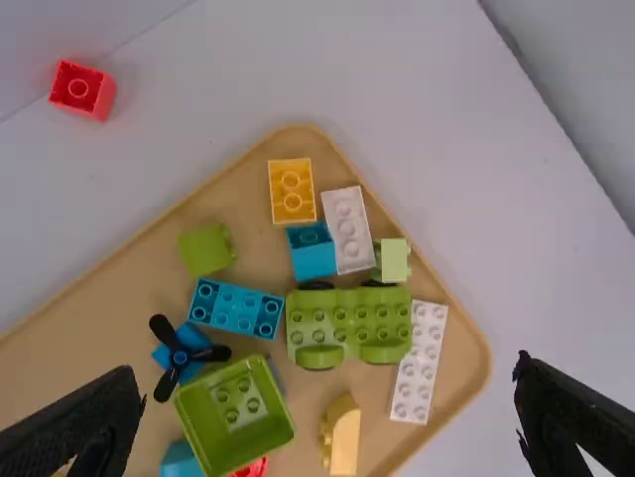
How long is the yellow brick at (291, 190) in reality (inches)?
2.0 inches or so.
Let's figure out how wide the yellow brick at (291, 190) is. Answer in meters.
Somewhere near 0.033 meters.
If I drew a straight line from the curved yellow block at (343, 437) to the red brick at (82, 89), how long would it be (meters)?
It's about 0.316 meters.
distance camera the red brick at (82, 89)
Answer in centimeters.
Approximately 28.0 centimeters.
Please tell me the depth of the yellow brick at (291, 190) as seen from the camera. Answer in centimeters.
It's roughly 29.0 centimeters from the lens.
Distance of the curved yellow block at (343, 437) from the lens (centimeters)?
Its depth is about 27.9 centimeters.
